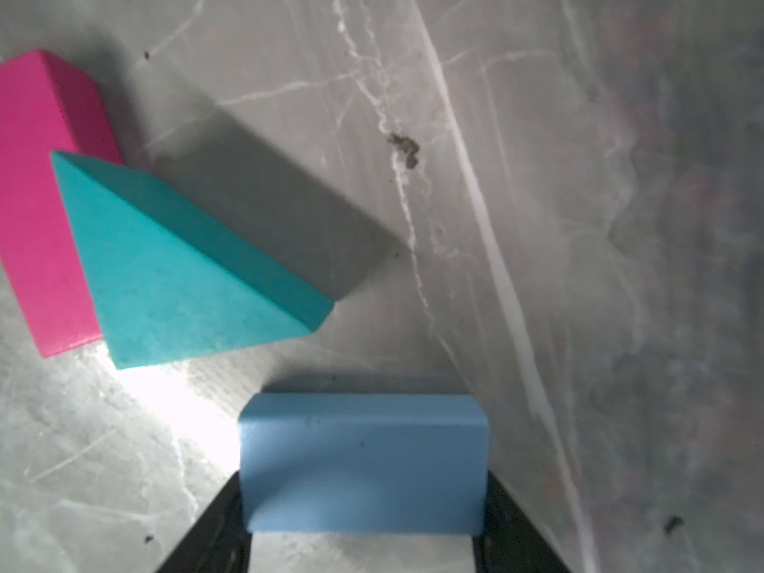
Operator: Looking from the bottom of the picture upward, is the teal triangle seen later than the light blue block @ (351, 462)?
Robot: Yes
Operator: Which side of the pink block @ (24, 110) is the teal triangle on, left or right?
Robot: Right
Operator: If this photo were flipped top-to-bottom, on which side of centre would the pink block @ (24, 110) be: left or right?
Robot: Left
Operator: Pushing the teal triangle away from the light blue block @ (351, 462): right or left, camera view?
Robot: Left
